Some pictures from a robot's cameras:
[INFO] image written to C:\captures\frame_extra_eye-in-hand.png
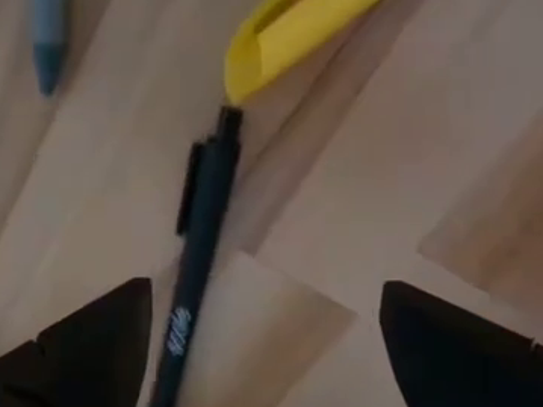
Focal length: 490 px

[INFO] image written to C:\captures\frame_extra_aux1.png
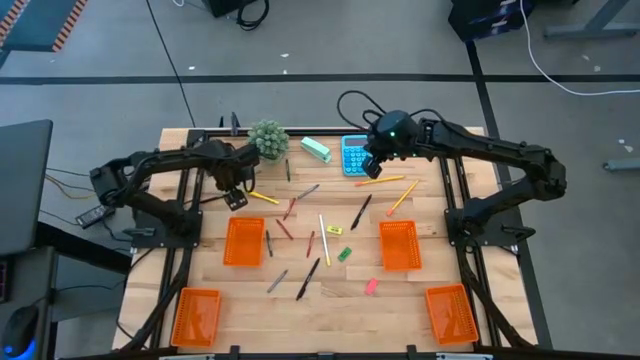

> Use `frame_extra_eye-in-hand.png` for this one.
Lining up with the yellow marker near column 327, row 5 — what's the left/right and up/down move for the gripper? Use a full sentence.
To aim the arm at the yellow marker near column 327, row 5, jog it 1.2 centimeters right and 6.4 centimeters up.
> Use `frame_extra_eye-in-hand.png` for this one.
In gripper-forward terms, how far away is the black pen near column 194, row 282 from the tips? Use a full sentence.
In the gripper's forward direction, the gap from the tips to the black pen near column 194, row 282 measures 4.3 centimeters.
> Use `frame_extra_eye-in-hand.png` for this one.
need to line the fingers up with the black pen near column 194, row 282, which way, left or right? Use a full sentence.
For alignment with the black pen near column 194, row 282, the direction of travel is left.
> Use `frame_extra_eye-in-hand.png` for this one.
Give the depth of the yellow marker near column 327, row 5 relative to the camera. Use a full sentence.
The yellow marker near column 327, row 5 appears at a camera distance of 11.4 centimeters.
